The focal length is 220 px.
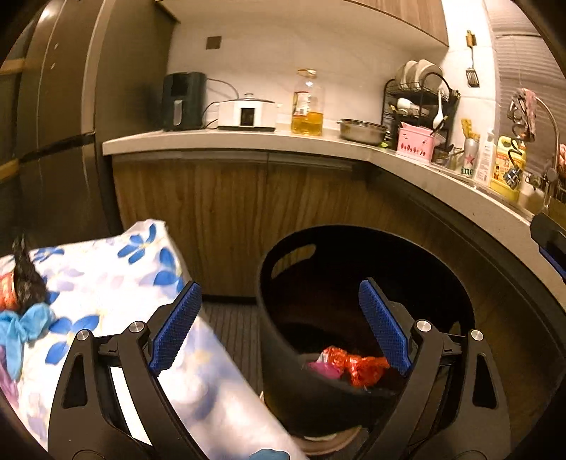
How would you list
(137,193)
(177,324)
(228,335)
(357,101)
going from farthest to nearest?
(357,101) > (228,335) > (137,193) > (177,324)

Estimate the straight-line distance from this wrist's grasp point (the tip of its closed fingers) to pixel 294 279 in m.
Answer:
0.144

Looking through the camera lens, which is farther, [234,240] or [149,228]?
[234,240]

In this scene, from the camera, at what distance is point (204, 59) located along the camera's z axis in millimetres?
898

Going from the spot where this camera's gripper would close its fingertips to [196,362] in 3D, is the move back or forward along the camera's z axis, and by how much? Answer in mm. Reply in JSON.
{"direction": "forward", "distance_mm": 23}

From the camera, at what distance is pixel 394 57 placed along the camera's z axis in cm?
91.3

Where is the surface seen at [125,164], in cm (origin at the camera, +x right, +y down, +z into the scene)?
(-57.7, -22.5, 62.4)

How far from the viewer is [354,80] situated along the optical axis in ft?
3.306

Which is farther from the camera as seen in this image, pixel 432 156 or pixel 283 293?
pixel 432 156

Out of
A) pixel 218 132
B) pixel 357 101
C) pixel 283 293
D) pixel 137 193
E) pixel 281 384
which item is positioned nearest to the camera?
pixel 281 384

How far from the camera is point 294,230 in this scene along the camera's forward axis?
0.789 metres

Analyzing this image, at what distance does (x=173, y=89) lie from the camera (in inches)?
30.24

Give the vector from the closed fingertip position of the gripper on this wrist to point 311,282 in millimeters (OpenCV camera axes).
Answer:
(42, 43, 154)

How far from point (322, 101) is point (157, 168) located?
2.566ft

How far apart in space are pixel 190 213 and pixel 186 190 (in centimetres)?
8.8

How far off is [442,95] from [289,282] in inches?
43.88

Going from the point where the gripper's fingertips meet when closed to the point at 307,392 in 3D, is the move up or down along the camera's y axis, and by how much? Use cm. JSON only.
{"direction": "down", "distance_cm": 7.6}

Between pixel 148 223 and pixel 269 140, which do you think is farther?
pixel 269 140

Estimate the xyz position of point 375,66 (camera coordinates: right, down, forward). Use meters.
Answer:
(0.580, -0.973, 0.957)

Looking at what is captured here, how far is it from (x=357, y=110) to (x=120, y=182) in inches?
50.07

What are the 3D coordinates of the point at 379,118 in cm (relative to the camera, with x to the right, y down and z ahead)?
(61.2, -65.8, 111.5)

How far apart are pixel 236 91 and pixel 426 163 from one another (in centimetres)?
99.6

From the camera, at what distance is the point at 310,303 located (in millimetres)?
287

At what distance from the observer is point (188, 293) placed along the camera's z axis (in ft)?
0.310

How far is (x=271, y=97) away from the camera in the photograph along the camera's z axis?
1.038 meters

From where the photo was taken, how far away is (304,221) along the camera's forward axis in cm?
77.6

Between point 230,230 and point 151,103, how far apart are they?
821 millimetres
